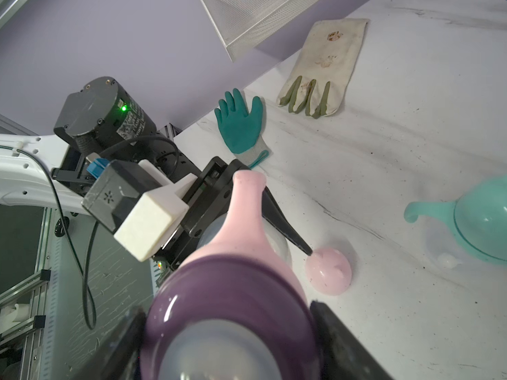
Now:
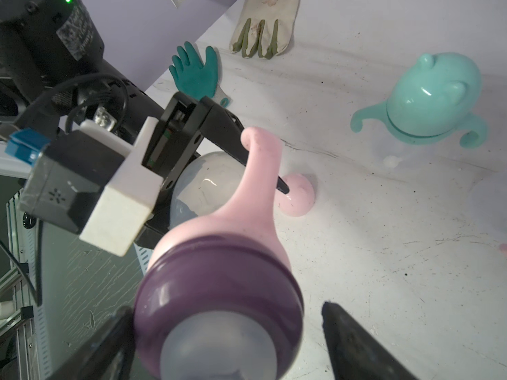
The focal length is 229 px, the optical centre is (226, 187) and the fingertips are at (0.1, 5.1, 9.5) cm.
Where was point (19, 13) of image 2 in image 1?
[93, 126]
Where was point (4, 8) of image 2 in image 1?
[87, 125]
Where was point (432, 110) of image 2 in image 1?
out of view
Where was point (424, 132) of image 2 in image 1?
[502, 255]
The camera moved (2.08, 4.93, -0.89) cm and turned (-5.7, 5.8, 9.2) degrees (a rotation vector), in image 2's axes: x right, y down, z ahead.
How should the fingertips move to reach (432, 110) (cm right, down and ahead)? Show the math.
Match in image 1: out of view, so can't triangulate
Depth ≈ 21.2 cm
Right of the camera ≈ 19.1 cm
Down from the camera ≈ -6.6 cm
Offset = (right, down, depth) − fingertips = (19.1, -6.6, 21.2) − (0.1, 5.1, 9.5) = (19.0, -11.7, 11.7) cm
Between the fingers? no
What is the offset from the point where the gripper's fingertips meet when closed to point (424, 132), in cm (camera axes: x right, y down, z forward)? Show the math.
Match in image 1: (502, 255)
Lens distortion: small, but non-square pixels can throw off triangulation
Depth ≈ 23.5 cm
Right of the camera ≈ 20.4 cm
Down from the camera ≈ -5.2 cm
Offset = (right, down, depth) − fingertips = (20.4, -5.2, 23.5) − (0.1, 5.1, 9.5) = (20.3, -10.3, 14.0) cm
Between the fingers? no
